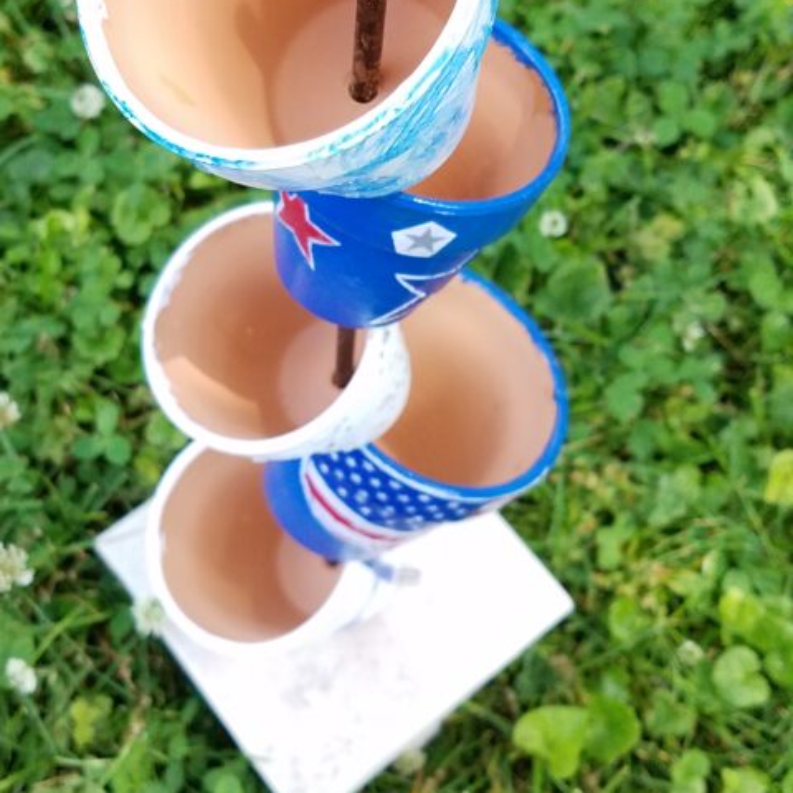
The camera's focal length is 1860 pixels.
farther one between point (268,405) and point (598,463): point (598,463)
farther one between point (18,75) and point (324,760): point (18,75)
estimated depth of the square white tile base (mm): 564
